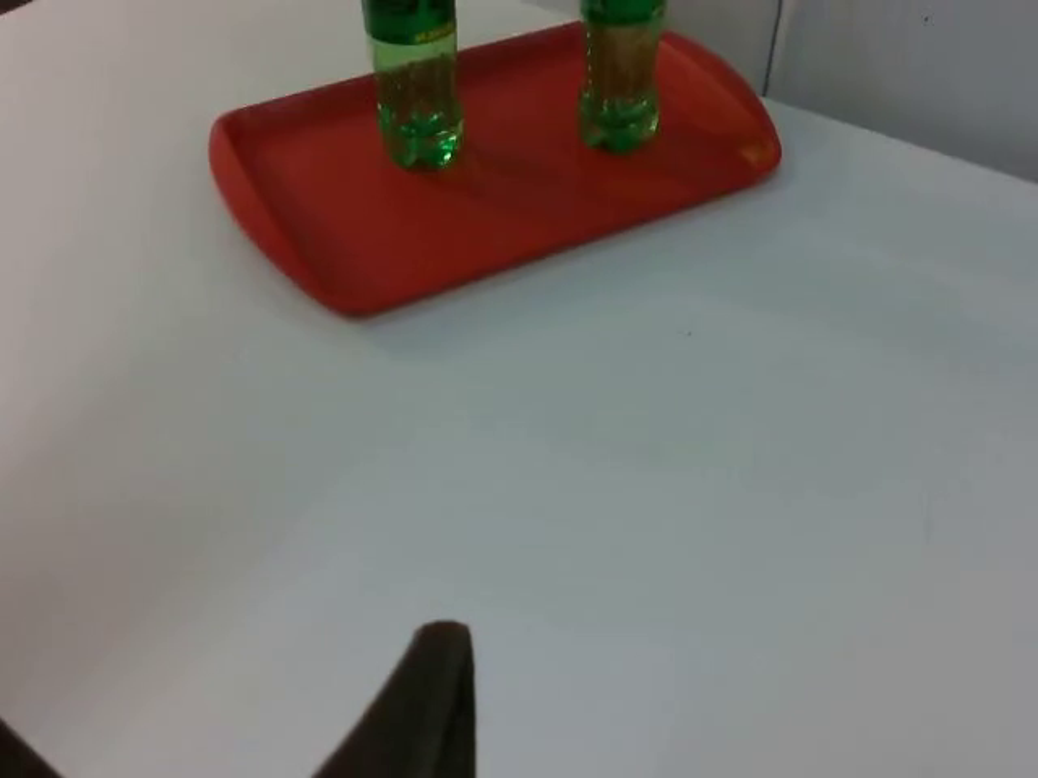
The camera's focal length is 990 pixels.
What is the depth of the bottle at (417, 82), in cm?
67.3
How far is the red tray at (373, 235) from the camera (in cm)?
69.7
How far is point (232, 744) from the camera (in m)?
0.416
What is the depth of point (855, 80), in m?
0.752
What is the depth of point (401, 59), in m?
0.649
